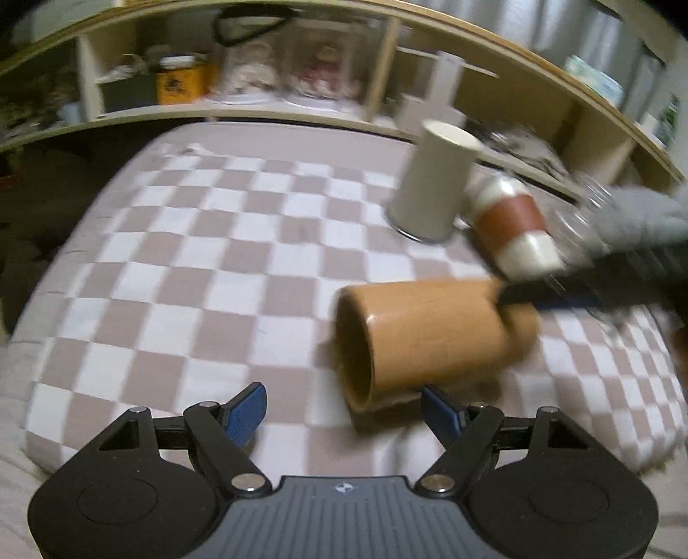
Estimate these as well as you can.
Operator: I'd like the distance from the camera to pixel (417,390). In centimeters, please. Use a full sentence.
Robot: The camera's distance to pixel (417,390) comes out to 14.8 cm.
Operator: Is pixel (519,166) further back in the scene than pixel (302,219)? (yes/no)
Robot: Yes.
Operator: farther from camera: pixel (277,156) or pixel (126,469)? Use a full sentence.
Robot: Between pixel (277,156) and pixel (126,469), the object deeper in the scene is pixel (277,156).
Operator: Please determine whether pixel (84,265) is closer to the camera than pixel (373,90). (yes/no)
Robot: Yes.
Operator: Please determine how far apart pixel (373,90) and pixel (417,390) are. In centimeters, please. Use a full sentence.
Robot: Taking depth into account, pixel (373,90) and pixel (417,390) are 63.2 cm apart.
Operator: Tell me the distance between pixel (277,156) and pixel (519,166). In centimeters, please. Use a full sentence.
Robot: Between pixel (277,156) and pixel (519,166), the distance is 58.9 cm.
